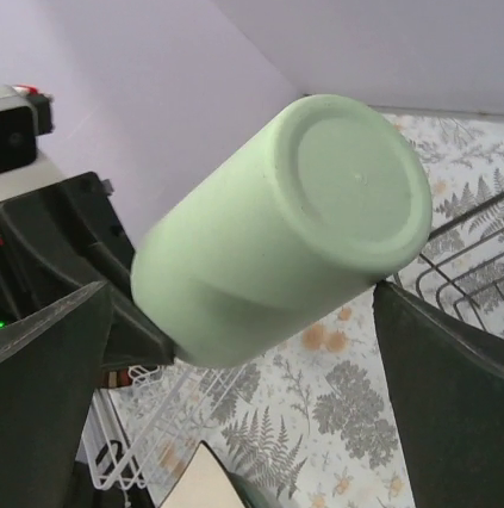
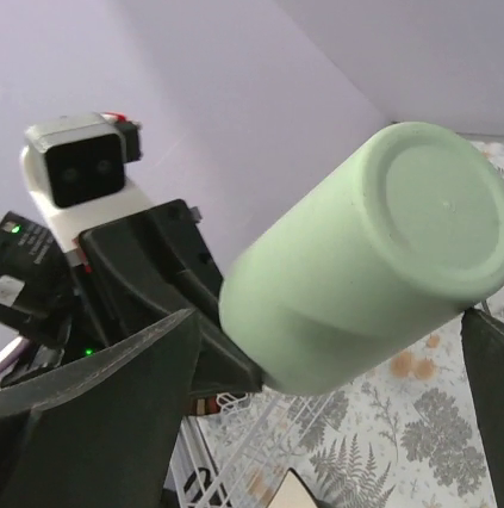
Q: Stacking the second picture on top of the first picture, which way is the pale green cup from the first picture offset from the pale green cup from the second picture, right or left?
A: left
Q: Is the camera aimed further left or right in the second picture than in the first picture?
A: left
